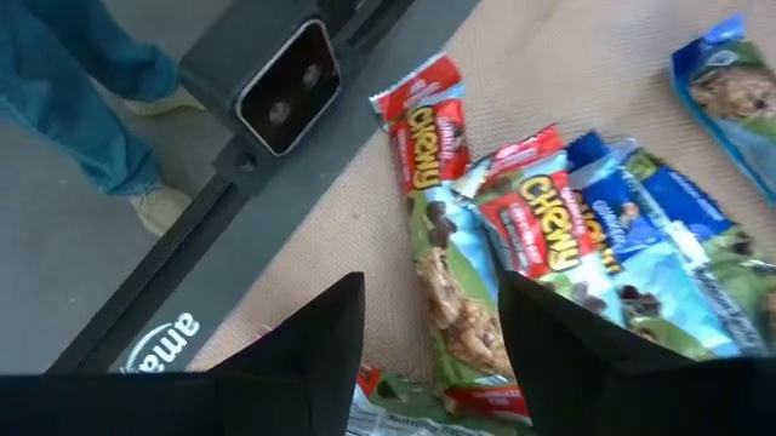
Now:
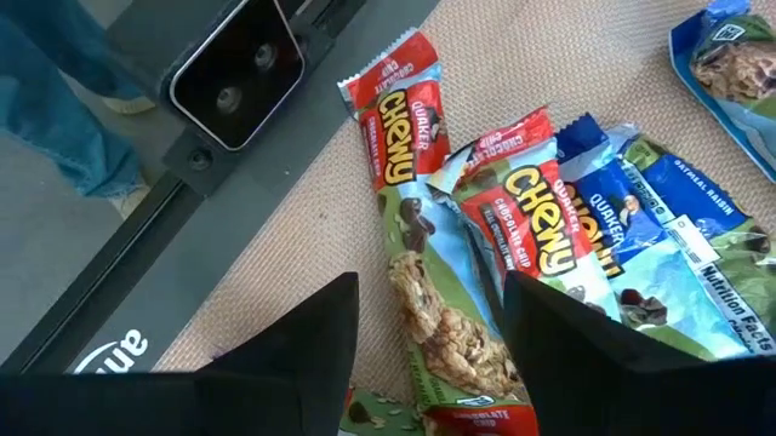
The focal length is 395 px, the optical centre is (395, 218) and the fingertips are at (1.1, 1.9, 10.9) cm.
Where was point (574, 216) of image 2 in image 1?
[580, 219]
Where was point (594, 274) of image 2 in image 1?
[597, 271]
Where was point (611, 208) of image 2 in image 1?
[613, 213]
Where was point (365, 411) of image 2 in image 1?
[391, 388]
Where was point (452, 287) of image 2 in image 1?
[472, 280]
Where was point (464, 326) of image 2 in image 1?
[482, 314]
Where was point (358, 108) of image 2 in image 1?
[388, 120]
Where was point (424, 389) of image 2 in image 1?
[444, 370]
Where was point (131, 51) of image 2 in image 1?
[206, 74]
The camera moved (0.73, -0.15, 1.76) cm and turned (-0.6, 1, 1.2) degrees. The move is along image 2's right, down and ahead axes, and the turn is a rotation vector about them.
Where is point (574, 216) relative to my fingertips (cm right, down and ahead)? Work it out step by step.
Match in image 1: (580, 219)
Lens distortion: small
With the camera's turn undone = (580, 219) rotated by (0.6, -1, -1.2) degrees = (572, 211)
Disparity in y = 211 − 216 = -5 px, too small to triangulate
Depth ≈ 11.8 cm
Right of the camera = (x − centre x) × depth / focal length = (574 − 395) × 11.8 / 395 = 5.3 cm
Down from the camera = (y − centre y) × depth / focal length = (216 − 218) × 11.8 / 395 = -0.1 cm
Offset = (right, down, depth) − fingertips = (5.3, -0.1, 11.8) − (1.1, 1.9, 10.9) = (4.2, -2.0, 0.9) cm
Would closing now pinch that exact spot? no
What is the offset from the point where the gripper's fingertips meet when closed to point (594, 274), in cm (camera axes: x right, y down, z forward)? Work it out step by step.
Match in image 1: (597, 271)
Lens distortion: small
With the camera's turn undone = (597, 271) rotated by (0.6, -1, -1.2) degrees = (589, 262)
Disparity in y = 262 − 274 = -12 px
Pixels from centre = 262 − 218 = 44 px
Depth = (focal length × move down − pixels from centre × move ahead) / disparity = (395 × (-0.15) − 44 × 1.76) / (-12) = (-59.25 − 77.44) / (-12) = -136.69 / (-12) = 11.4 cm
Right of the camera = (x − centre x) × depth / focal length = (594 − 395) × 11.4 / 395 = 5.7 cm
Down from the camera = (y − centre y) × depth / focal length = (274 − 218) × 11.4 / 395 = 1.6 cm
Offset = (right, down, depth) − fingertips = (5.7, 1.6, 11.4) − (1.1, 1.9, 10.9) = (4.6, -0.3, 0.5) cm
Would closing now pinch that exact spot? maybe
